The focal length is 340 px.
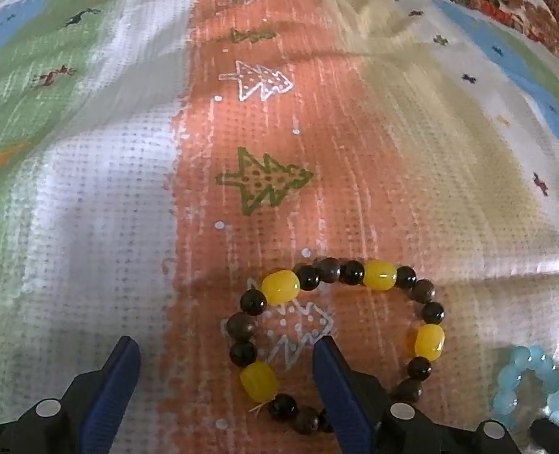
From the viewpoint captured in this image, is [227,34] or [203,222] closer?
[203,222]

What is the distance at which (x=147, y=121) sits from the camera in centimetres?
15.7

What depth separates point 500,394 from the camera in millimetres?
111

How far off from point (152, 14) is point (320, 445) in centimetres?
30.7

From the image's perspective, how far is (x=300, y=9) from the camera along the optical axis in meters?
0.25

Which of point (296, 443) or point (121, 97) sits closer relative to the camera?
point (296, 443)

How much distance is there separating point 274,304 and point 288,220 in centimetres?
3.7

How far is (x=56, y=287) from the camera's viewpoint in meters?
0.11

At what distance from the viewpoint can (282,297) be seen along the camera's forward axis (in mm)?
120

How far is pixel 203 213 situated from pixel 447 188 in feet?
0.41

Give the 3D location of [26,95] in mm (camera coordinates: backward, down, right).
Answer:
(-167, -94, -162)

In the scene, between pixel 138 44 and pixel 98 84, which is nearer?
pixel 98 84

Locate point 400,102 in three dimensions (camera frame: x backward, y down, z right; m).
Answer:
(-0.200, -0.081, 0.081)

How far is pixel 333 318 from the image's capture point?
12.2 cm

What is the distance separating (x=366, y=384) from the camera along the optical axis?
0.280ft

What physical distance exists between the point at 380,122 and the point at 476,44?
0.873ft

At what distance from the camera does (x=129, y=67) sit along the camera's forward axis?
0.19m

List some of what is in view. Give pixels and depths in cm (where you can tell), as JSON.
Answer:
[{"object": "cloth", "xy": [88, 185], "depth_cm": 13.3}, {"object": "dark-and-yellow bracelet", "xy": [376, 276]}]
